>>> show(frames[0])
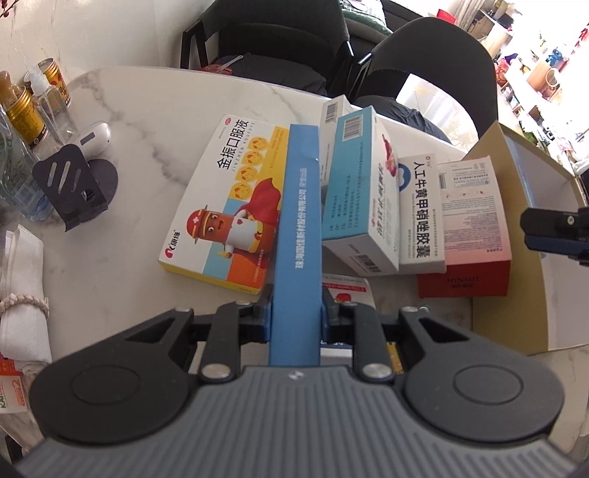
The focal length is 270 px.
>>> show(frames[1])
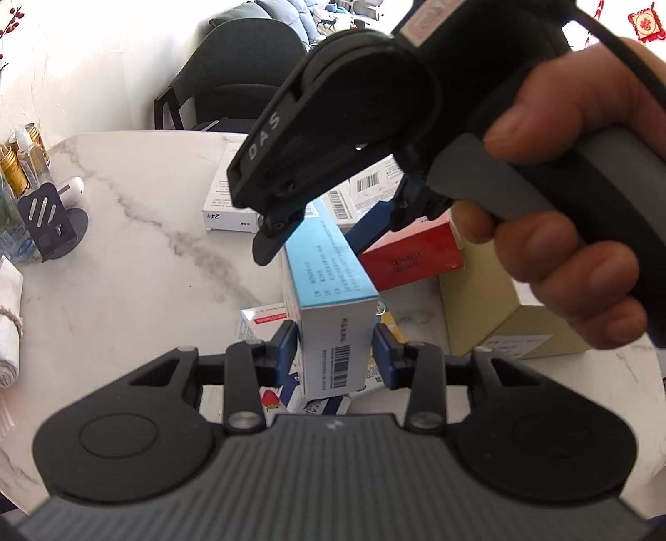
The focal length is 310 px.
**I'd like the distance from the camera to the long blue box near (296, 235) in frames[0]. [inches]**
6 inches.

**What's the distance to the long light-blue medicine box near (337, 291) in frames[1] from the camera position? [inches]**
5 inches.

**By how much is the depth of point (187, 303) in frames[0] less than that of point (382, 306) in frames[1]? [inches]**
2 inches.

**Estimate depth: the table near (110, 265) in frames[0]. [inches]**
9 inches.

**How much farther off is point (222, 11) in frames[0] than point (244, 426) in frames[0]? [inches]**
25 inches.

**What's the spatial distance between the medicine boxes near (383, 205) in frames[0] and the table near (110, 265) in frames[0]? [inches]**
10 inches.

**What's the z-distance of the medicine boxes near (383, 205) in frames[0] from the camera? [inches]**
8 inches.

